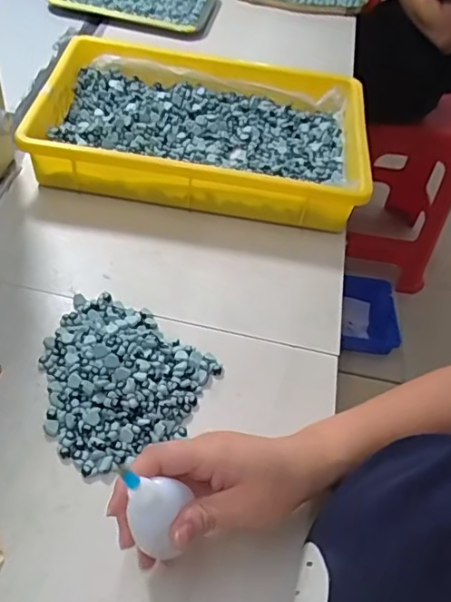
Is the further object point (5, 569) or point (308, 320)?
point (308, 320)

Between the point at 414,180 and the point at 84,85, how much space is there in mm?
1432

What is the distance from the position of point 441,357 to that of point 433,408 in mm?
1537

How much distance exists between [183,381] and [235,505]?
153mm

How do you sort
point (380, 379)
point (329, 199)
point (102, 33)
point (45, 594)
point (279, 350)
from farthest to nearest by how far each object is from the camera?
point (380, 379) → point (102, 33) → point (329, 199) → point (279, 350) → point (45, 594)

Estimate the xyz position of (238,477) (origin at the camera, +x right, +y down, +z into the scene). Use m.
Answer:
(0.008, 0.105, 0.309)

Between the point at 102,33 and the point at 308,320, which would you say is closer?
the point at 308,320

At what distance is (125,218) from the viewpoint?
0.586 metres

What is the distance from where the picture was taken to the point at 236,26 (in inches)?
41.69

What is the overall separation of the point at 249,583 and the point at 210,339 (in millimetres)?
222

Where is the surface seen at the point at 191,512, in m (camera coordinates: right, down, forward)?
(-0.019, 0.123, 0.299)

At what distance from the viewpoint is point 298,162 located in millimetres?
660

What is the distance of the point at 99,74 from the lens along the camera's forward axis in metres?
0.711

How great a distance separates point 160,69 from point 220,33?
17.00 inches

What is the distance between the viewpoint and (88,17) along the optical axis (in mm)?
877

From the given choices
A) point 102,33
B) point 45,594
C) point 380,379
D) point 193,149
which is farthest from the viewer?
point 380,379

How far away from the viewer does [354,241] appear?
167.7cm

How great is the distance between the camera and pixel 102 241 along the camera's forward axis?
1.810 feet

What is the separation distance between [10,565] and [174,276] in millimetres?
290

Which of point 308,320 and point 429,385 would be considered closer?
point 429,385

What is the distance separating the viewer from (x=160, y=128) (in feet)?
2.221

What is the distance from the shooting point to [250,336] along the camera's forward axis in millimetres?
499

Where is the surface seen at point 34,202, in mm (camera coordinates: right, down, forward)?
(-209, -106, 584)
